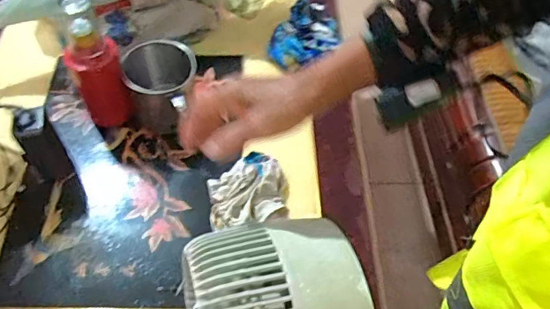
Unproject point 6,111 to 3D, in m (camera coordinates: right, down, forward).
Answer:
(-0.394, -0.063, 0.674)

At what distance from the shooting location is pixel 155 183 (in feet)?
2.609

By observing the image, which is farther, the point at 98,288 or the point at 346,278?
the point at 98,288

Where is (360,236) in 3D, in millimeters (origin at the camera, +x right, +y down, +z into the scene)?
(137, 134, 766)

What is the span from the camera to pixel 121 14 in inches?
35.52

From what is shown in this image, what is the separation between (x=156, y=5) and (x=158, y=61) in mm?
153

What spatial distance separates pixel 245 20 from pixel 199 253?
0.667 meters

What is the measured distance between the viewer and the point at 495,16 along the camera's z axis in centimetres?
38.1

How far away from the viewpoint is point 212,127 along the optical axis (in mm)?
451

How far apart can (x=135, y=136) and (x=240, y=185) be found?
0.770ft

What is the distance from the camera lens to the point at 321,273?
0.405m

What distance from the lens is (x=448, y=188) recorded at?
110.6cm

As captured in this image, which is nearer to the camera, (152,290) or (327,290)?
(327,290)

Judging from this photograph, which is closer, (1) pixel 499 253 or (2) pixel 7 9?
(1) pixel 499 253

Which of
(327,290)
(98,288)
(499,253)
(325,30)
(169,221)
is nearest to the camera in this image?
(499,253)

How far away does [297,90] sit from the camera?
41.3 centimetres

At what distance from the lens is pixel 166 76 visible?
0.858m

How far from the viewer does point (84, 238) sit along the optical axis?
28.92 inches

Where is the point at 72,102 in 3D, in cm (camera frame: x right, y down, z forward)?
(-39.0, -10.1, 89.6)

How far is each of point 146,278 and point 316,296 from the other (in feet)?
1.268

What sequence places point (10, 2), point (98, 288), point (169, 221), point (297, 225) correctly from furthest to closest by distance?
point (10, 2)
point (169, 221)
point (98, 288)
point (297, 225)

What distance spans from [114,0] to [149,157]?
0.984 ft

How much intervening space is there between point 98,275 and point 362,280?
45.6 centimetres
